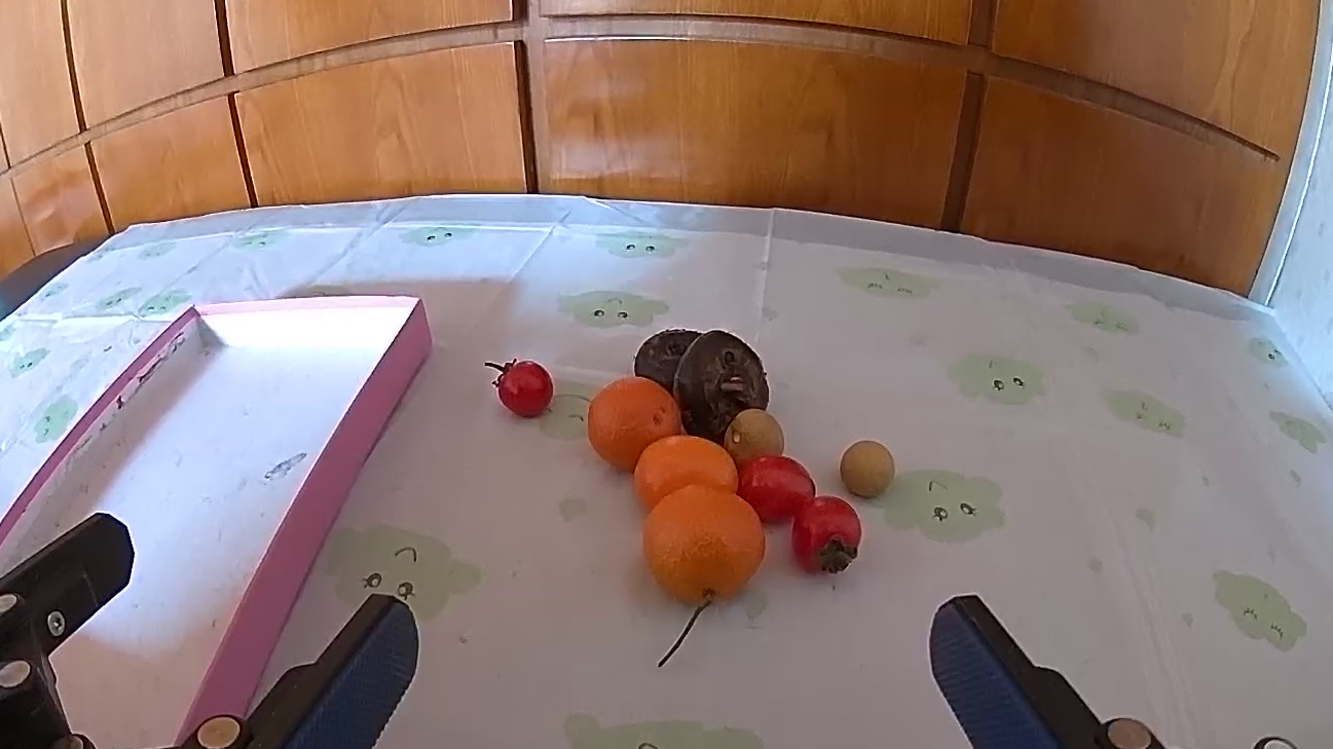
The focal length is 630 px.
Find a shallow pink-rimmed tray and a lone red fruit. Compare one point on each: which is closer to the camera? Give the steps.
Shallow pink-rimmed tray: pixel (348, 446), depth: about 24.8 cm
Lone red fruit: pixel (523, 386), depth: about 29.3 cm
Compare the depths: 24.8 < 29.3
Closer to the camera: shallow pink-rimmed tray
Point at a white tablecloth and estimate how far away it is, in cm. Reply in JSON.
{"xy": [1047, 621], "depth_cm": 20.7}
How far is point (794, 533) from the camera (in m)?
0.228
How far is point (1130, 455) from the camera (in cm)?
28.4
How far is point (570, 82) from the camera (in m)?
0.494
